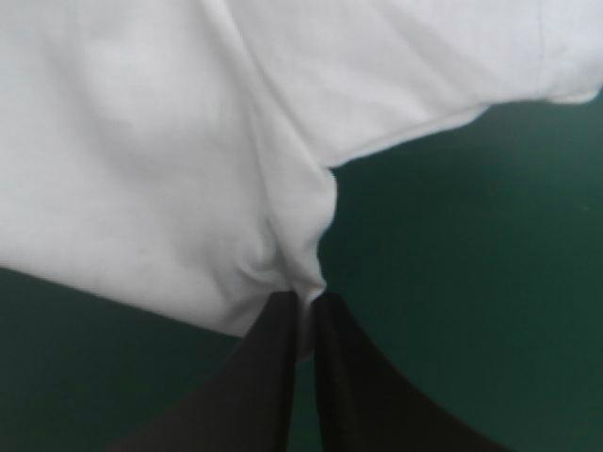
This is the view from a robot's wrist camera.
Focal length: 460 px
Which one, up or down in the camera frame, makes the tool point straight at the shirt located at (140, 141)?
Up, in the image.
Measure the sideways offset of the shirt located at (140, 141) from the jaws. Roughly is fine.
Roughly 4cm to the left.
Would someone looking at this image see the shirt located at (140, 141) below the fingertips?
No.
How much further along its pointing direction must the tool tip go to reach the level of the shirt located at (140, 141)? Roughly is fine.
Approx. 2cm.
